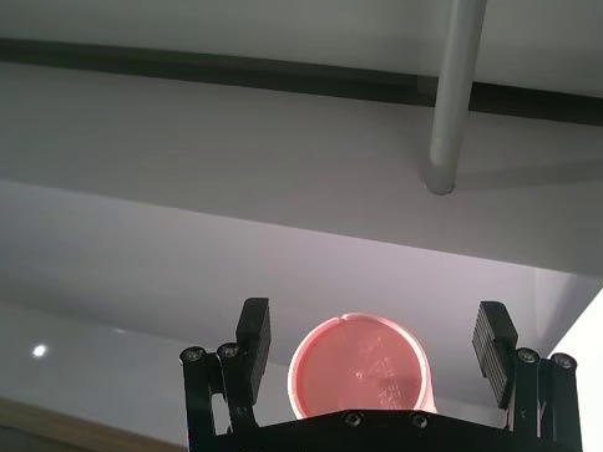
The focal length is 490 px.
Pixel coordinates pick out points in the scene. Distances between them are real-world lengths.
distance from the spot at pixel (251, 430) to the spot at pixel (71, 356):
130.1 centimetres
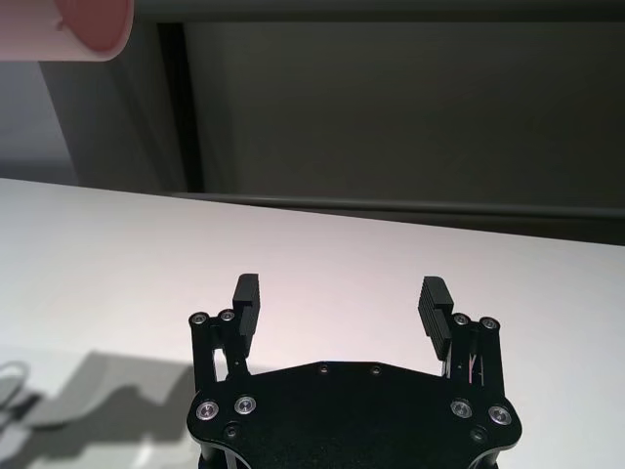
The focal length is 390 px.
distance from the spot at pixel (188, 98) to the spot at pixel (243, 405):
95.1 centimetres
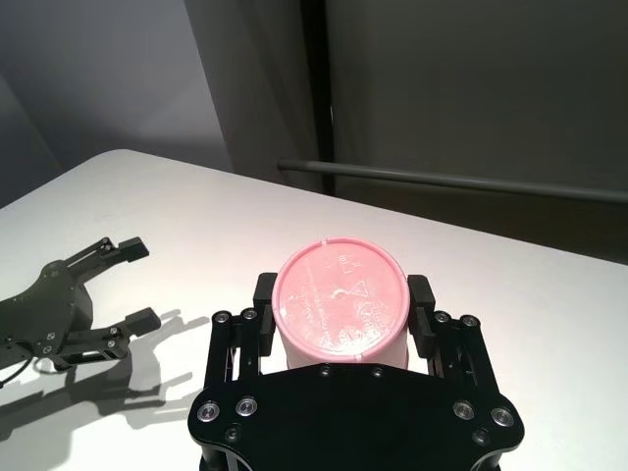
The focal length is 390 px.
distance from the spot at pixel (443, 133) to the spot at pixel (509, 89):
15.9 centimetres
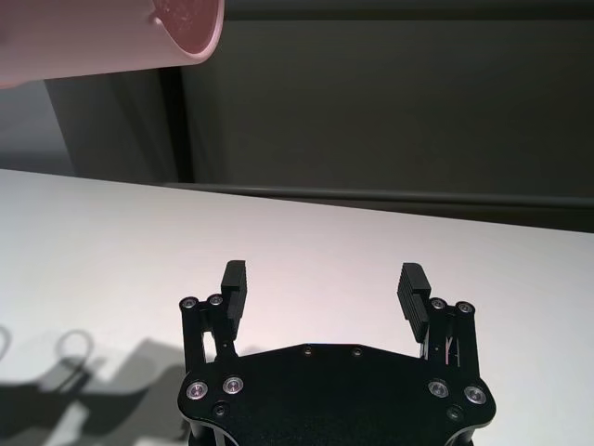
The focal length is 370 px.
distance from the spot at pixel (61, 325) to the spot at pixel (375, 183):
79.1 centimetres
